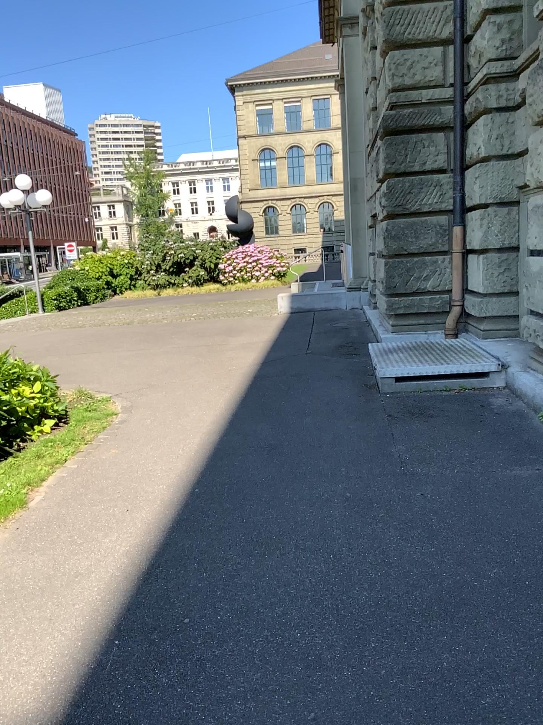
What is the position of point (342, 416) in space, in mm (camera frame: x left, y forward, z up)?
(-579, 4832, -497)

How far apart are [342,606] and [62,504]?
195 cm

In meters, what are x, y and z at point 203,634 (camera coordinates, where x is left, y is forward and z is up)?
(0.26, 2.30, -1.07)

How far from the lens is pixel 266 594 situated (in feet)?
8.29

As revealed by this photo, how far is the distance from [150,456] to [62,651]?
2.05 m

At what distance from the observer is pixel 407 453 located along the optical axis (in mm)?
3973

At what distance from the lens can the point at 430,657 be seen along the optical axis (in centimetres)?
209

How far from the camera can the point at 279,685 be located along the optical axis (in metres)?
2.01

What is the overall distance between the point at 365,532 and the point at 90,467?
208 centimetres

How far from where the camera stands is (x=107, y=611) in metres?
2.50

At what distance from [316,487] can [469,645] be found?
152 centimetres

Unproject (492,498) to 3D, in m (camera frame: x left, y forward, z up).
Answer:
(-1.19, 3.23, -0.77)

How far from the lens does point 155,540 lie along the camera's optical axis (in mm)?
3076

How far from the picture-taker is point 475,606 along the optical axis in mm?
2346

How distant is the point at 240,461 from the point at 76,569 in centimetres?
143

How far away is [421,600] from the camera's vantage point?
2.41 metres

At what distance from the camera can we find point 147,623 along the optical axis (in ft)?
7.88
